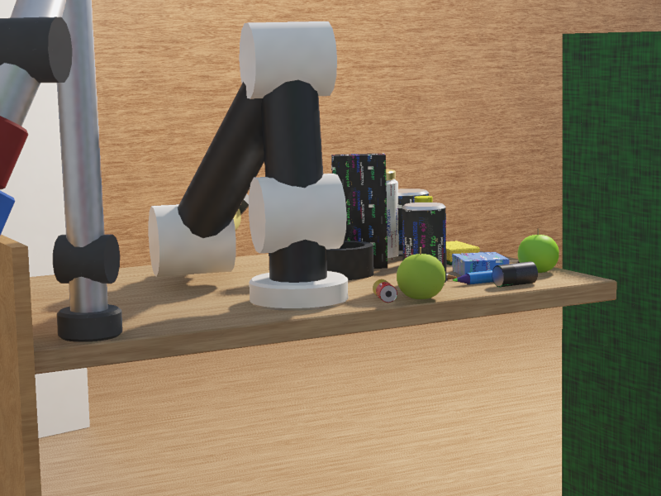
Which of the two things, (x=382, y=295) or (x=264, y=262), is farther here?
(x=264, y=262)

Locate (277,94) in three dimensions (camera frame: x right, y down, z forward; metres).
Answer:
(-0.074, -0.214, 1.970)

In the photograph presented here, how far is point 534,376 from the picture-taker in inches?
179.30

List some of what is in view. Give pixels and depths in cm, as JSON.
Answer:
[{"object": "can", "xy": [425, 231], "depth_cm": 210.3}, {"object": "box", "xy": [365, 200], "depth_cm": 228.7}]

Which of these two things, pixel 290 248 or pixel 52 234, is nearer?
pixel 290 248

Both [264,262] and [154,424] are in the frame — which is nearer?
[264,262]

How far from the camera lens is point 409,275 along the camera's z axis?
199.4 cm

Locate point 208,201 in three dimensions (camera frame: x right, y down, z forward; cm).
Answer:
(-18.0, -6.9, 208.4)

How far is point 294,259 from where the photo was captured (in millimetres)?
1977

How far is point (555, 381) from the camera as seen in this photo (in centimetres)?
448.3

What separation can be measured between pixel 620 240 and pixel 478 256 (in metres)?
0.509

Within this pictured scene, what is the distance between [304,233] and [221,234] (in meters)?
0.205

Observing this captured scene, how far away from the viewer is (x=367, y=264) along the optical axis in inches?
87.21

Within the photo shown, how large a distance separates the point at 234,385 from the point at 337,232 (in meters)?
2.608

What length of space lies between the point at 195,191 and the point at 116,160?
2855mm

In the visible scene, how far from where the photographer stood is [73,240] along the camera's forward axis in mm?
1783

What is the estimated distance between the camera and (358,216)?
229.1 centimetres

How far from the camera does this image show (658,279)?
100.23 inches
